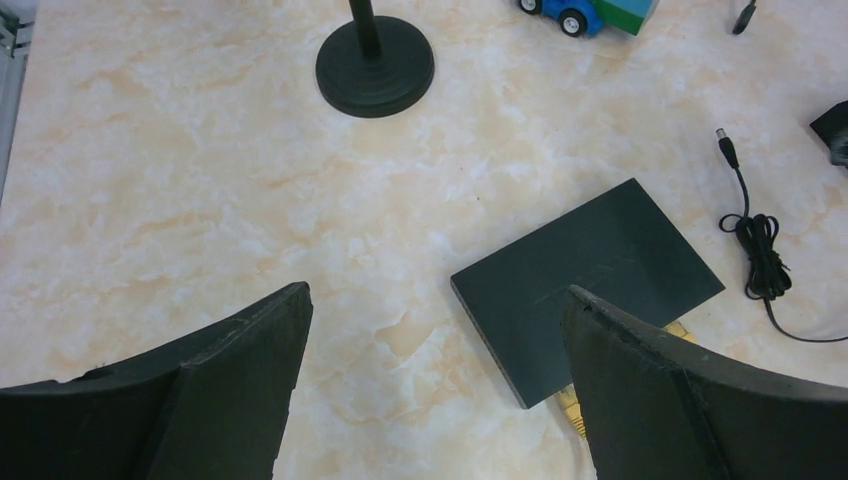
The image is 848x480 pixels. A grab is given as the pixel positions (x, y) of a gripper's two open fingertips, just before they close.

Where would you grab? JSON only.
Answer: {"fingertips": [[731, 258], [800, 257]]}

